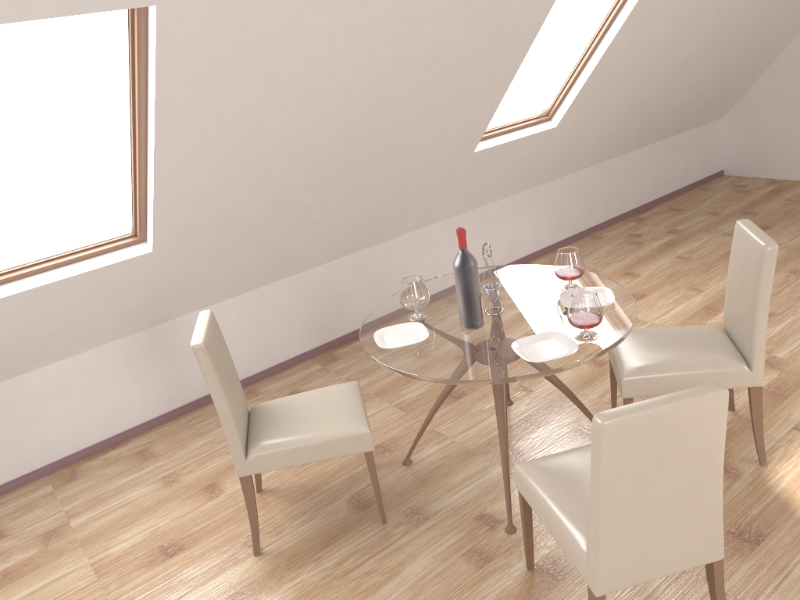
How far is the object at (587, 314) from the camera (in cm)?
267.3
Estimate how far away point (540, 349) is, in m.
2.63
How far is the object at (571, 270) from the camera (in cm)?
314.8
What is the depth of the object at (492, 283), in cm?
299.4
